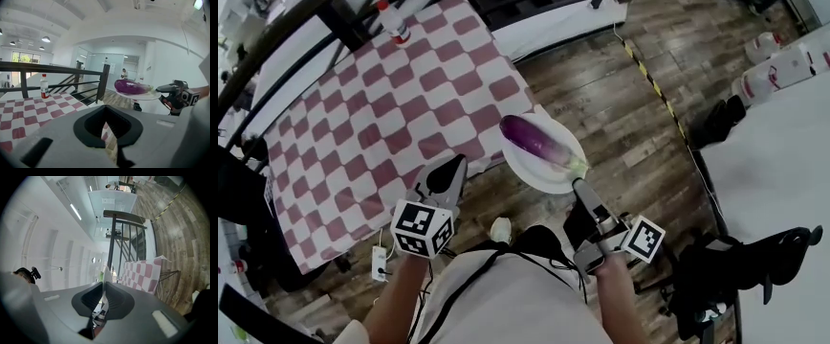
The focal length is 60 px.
How far apart are the plate near (144, 95) and the eggplant near (130, 87) in real space, point to point? Answer in metres.
0.06 metres
Does the camera see the spot at (108, 36) at a greater distance than the plate near (144, 95)?
A) No
B) Yes
B)
Which of the eggplant near (130, 87) and the spot at (125, 103) is at the front, depth-wise?
A) the eggplant near (130, 87)
B) the spot at (125, 103)
A)
Looking at this photo, what's the depth of the spot at (109, 46)?
A) 2.32 metres
B) 3.45 metres
C) 1.56 metres
B)
